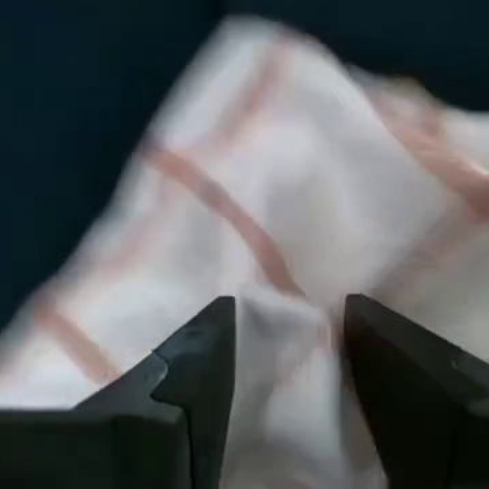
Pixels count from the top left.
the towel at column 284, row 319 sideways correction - left: 0.2 cm
